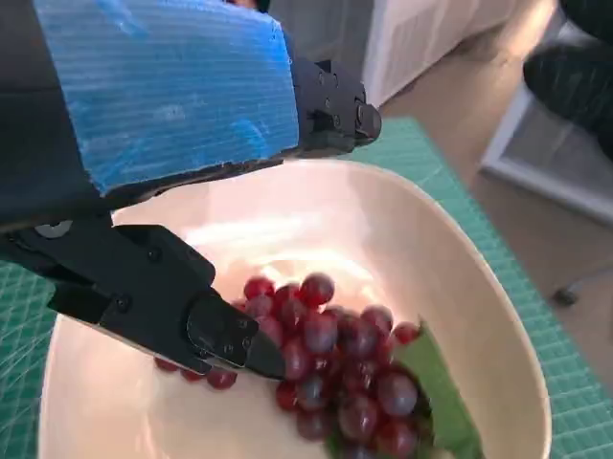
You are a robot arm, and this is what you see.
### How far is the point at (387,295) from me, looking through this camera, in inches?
10.8 in.

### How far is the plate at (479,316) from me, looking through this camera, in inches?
8.9 in.

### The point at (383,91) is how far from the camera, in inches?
76.0 in.

